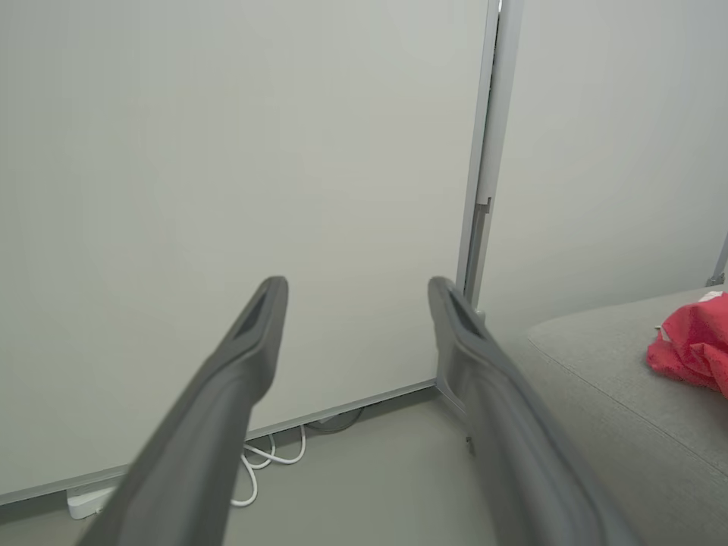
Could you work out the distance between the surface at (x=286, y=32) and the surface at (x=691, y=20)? 98.2 cm
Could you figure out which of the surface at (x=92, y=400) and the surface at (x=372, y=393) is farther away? the surface at (x=372, y=393)
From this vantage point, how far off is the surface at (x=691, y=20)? 81.0 cm
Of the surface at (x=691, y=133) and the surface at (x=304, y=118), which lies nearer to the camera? the surface at (x=304, y=118)
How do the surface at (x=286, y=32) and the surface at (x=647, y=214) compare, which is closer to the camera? the surface at (x=286, y=32)
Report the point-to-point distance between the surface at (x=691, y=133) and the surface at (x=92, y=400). 149.2 cm
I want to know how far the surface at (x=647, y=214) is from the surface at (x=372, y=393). 90.0 cm
